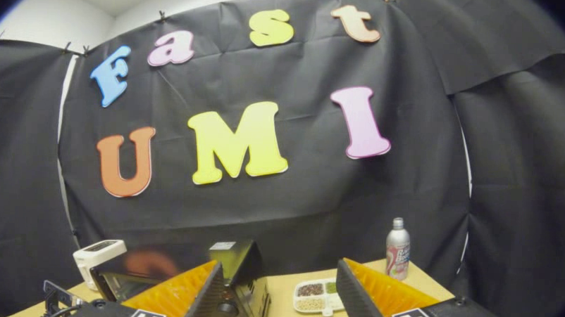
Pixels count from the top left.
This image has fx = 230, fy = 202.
Given point <245, 11> and the oven located at <239, 288>, return the one closer to the camera.

oven located at <239, 288>

What is the true 3D distance from point <326, 46> to the oven located at <239, 288> (millimeters)? Digits only.

958

Checking: how far is point <372, 249> from my camera right now (millimeters)? Digits only.

715

Estimate how far from the lens point <295, 249> is. Report lengths in millimeters. Digits only.

732

Give an estimate of the distance between point <295, 249> and point <245, 11>. Report lengths in millimeters. Digits only.

1216

Calculate the distance from point <160, 43> to point <372, 249>. Report lengths in millimeters. Digits only.

1370

Give me the depth of point <326, 46>. Report lengths in millimeters. Digits only.

816

Can you tell if point <86, 212> is closer to the camera than point <283, 282>? Reply YES or NO.

NO

